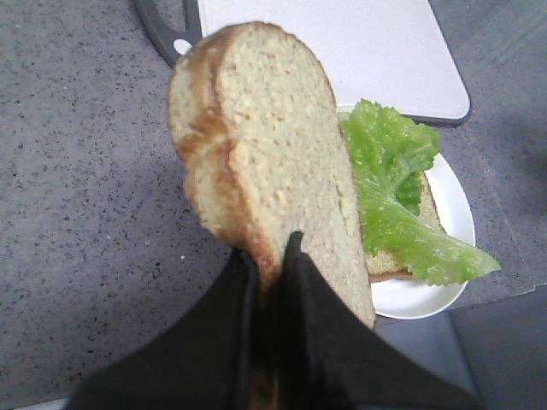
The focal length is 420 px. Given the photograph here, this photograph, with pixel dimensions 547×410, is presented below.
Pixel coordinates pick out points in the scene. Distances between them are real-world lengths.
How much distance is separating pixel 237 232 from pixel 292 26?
0.344m

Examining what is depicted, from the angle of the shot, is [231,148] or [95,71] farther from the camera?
[95,71]

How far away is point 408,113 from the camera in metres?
0.424

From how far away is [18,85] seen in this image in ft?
0.921

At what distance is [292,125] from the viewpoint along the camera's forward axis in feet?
0.445

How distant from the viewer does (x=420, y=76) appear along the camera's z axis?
459 mm

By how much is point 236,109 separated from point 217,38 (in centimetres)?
2.2

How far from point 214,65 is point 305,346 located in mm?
71

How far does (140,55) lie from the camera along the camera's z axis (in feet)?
1.084

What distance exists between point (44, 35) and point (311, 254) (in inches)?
10.96

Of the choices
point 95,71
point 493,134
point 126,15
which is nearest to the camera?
point 95,71

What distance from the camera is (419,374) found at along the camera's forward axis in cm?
6.6

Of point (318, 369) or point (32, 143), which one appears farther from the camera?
point (32, 143)

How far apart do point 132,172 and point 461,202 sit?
283mm

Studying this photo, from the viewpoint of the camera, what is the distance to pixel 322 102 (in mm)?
159

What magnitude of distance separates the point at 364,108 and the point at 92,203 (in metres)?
0.202

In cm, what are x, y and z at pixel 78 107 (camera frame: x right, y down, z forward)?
(-13.5, -5.4, 29.1)

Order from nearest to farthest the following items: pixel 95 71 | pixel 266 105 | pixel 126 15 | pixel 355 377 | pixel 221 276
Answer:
pixel 355 377 < pixel 221 276 < pixel 266 105 < pixel 95 71 < pixel 126 15

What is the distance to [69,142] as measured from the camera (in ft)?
0.914

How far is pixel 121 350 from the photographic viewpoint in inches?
9.47

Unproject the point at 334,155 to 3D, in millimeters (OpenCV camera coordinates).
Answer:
(24, -12, 164)

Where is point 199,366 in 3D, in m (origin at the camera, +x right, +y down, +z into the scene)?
(-0.011, 0.027, 0.063)

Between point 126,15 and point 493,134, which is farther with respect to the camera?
point 493,134
